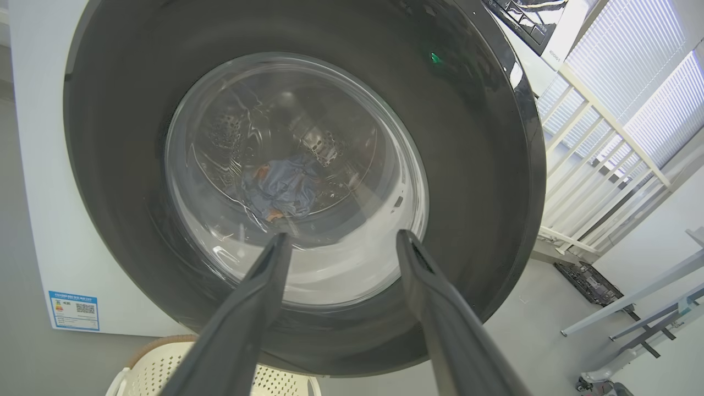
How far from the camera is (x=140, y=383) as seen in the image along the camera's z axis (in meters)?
0.38

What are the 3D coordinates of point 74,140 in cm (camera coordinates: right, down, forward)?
(-25.7, -4.6, 24.0)

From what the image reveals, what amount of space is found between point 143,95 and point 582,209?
2107 mm

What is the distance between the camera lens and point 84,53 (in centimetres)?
19.9

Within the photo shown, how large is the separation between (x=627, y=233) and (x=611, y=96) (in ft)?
3.32

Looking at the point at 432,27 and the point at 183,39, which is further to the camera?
the point at 183,39

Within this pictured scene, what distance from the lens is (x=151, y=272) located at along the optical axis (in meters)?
0.32

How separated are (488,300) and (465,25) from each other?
241 millimetres

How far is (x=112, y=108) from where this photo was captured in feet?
0.76

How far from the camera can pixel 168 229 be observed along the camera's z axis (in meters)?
0.31

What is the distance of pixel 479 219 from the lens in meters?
0.23

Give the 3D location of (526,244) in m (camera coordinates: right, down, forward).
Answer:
(0.151, 0.047, 0.229)

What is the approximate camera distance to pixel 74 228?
32.0 cm

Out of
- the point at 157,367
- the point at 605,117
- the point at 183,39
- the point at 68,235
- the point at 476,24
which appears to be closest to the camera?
the point at 476,24

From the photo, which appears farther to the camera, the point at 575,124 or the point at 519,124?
the point at 575,124

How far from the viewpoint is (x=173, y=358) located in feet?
1.38

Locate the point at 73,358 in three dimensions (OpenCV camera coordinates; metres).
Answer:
(-0.465, 0.283, 0.421)

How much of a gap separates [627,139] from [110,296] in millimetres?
2119

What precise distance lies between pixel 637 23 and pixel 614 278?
154.3cm

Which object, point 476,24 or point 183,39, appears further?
point 183,39

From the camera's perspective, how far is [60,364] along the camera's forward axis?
405mm

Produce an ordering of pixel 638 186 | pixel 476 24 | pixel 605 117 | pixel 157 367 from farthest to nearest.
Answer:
pixel 638 186, pixel 605 117, pixel 157 367, pixel 476 24

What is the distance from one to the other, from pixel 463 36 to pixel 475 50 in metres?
0.01
